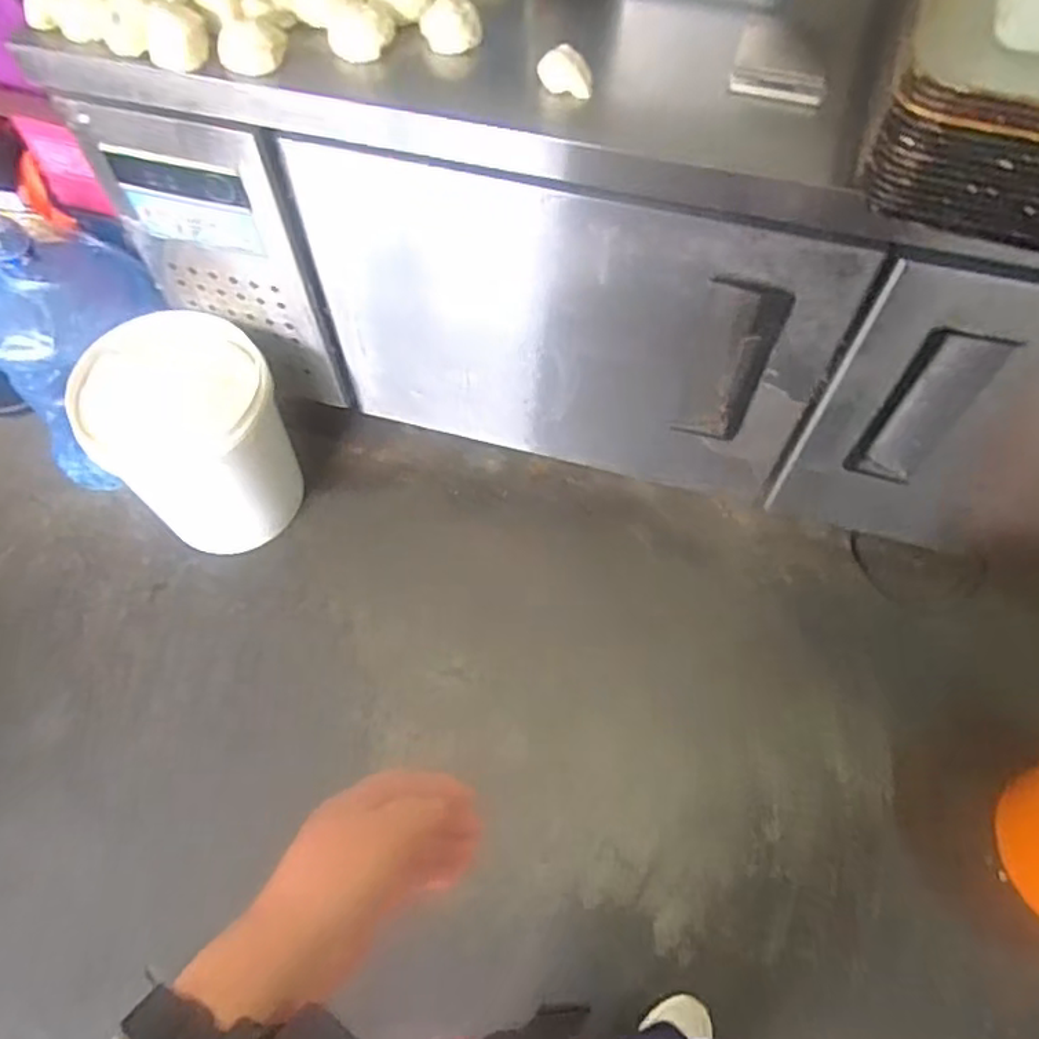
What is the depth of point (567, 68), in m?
0.83
